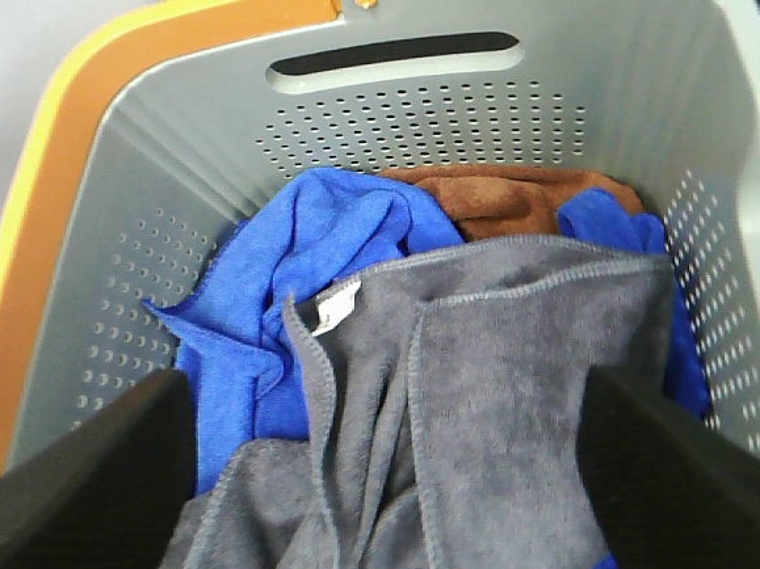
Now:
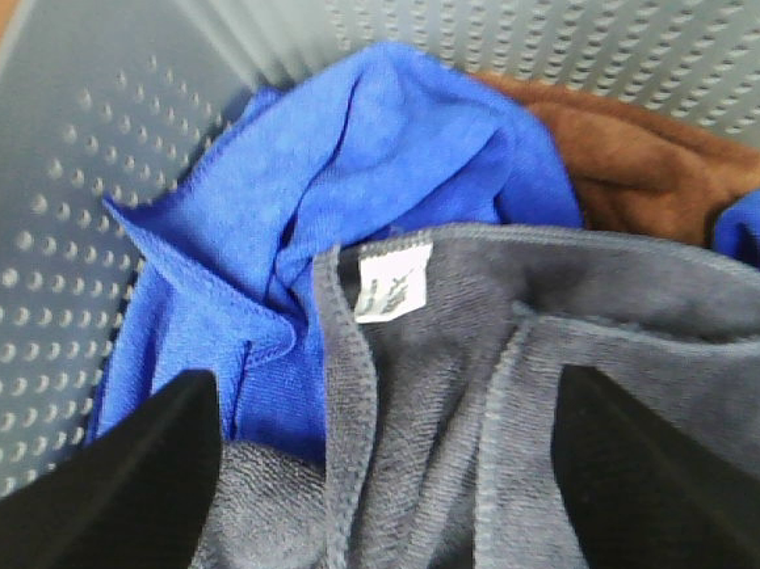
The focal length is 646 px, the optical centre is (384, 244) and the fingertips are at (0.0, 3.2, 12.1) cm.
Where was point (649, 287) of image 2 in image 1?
[499, 266]
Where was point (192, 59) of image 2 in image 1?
[188, 209]
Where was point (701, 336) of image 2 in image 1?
[525, 282]
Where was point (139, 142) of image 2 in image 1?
[162, 265]
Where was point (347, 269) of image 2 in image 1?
[309, 312]
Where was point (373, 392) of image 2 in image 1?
[331, 377]
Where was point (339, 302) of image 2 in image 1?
[298, 325]
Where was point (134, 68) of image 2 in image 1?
[150, 218]
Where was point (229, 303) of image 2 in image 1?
[233, 351]
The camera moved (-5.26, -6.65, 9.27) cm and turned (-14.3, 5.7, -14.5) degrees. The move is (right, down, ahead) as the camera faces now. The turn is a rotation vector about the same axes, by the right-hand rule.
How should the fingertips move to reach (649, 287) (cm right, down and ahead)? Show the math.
Same point in image 1: (499, 266)
Lens distortion: small
Corrected for the turn = (499, 266) rotated by (14.3, -5.7, 14.5) degrees = (447, 125)
Disparity in x = 447 - 649 = -202 px
Pixels from centre = 447 - 384 = 63 px
Depth = (focal length * move right - pixels from centre * move ahead) / disparity = (646 * (-5.26) - 63 * 9.27) / (-202) = (-3397.96 - 584.01) / (-202) = -3981.97 / (-202) = 19.7 cm
Right of the camera = (x - centre x) * depth / focal length = (649 - 384) * 19.7 / 646 = 8.1 cm
Down from the camera = (y - centre y) * depth / focal length = (287 - 244) * 19.7 / 646 = 1.3 cm
Offset = (right, down, depth) - fingertips = (8.1, 1.3, 19.7) - (0.0, 3.2, 12.1) = (8.1, -1.9, 7.6) cm
Between the fingers? no
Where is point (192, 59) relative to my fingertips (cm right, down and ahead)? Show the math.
Same point in image 1: (188, 209)
Lens distortion: small
Corrected for the turn = (188, 209) rotated by (14.3, -5.7, 14.5) degrees = (140, -24)
Disparity in y = -24 - 59 = -83 px
Pixels from centre = -24 - 244 = -268 px
Depth = (focal length * move down - pixels from centre * move ahead) / disparity = (646 * (-6.65) - (-268) * 9.27) / (-83) = (-4295.9 - (-2484.36)) / (-83) = -1811.54 / (-83) = 21.8 cm
Right of the camera = (x - centre x) * depth / focal length = (192 - 384) * 21.8 / 646 = -6.5 cm
Down from the camera = (y - centre y) * depth / focal length = (59 - 244) * 21.8 / 646 = -6.2 cm
Offset = (right, down, depth) - fingertips = (-6.5, -6.2, 21.8) - (0.0, 3.2, 12.1) = (-6.5, -9.4, 9.7) cm
Between the fingers? no
